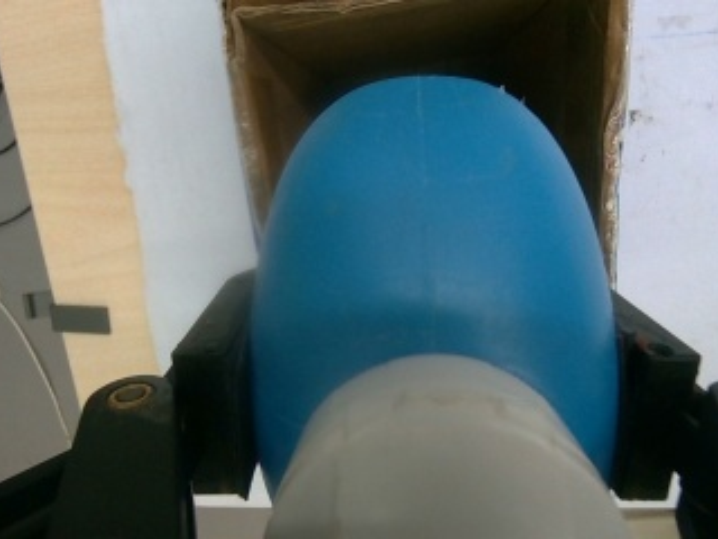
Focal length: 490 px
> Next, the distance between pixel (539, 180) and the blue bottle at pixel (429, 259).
Somewhere around 0.024 m.
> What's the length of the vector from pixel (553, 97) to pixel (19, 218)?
Best guess: 1.264 m.
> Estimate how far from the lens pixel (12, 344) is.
1.179 m.
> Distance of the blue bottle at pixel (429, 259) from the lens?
Maybe 0.072 m.
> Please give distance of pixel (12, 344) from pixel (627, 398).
Close to 1.422 m.
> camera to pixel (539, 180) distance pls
Pixel (539, 180) sits about 0.078 m away.
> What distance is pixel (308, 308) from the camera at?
About 0.075 m.
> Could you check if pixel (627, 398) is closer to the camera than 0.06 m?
no
